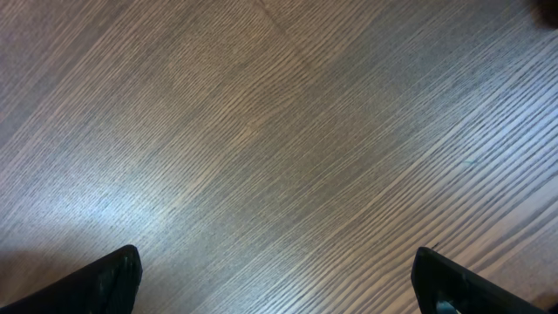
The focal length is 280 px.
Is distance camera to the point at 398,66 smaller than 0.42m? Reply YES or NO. YES
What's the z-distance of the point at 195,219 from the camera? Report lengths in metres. 0.269
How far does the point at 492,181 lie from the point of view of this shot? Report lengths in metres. 0.267
